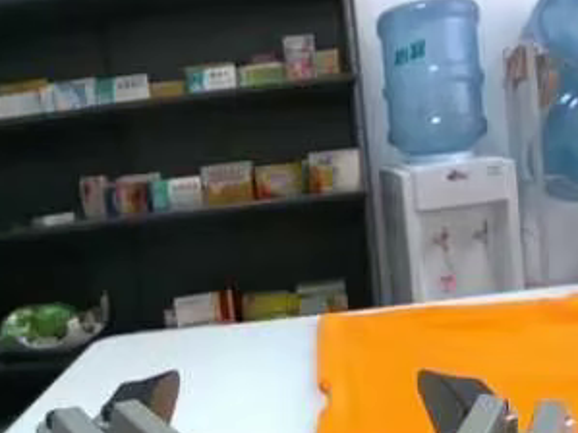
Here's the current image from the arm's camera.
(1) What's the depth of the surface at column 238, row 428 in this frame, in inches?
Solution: 18.7
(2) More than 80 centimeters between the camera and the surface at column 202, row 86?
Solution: yes
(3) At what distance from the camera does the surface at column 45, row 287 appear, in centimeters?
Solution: 199.6
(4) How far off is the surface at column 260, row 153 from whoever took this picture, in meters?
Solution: 1.968
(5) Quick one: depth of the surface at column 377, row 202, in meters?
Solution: 1.890
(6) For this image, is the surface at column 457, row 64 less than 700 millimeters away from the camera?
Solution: no
